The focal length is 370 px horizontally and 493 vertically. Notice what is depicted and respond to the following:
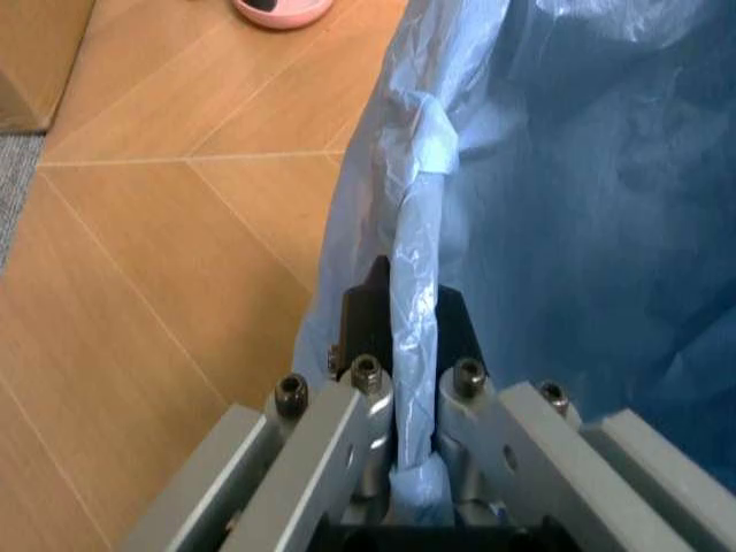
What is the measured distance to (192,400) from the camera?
0.42 m

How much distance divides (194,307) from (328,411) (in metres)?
0.43

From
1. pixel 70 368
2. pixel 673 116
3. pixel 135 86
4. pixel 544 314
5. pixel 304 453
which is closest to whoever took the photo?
pixel 304 453

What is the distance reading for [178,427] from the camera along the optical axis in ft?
1.33

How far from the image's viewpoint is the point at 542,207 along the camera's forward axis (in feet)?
0.62

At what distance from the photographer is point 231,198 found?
1.701 feet

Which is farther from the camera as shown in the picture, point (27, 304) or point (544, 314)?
point (27, 304)

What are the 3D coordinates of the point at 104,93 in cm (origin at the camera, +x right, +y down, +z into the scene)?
(-40.4, -21.2, 56.7)

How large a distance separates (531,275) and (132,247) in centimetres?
48.2

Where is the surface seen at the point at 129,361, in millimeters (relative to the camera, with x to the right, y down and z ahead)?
(-274, 75, 426)

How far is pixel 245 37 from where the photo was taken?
0.64 metres

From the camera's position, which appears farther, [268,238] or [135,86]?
[135,86]

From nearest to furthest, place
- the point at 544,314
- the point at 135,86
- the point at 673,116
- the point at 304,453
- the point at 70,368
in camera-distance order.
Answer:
the point at 304,453 → the point at 673,116 → the point at 544,314 → the point at 70,368 → the point at 135,86

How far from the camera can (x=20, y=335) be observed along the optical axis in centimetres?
42.7

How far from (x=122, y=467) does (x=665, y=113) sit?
494 mm

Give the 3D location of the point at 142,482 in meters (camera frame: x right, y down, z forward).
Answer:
(-0.233, 0.162, 0.383)

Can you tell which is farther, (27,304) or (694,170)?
(27,304)

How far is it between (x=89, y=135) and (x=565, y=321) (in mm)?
638

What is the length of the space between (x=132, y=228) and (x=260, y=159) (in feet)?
0.61

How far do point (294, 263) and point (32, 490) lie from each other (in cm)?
32.4

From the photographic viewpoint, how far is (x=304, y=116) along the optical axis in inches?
23.03

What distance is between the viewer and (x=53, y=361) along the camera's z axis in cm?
41.9

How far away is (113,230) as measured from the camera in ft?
1.59
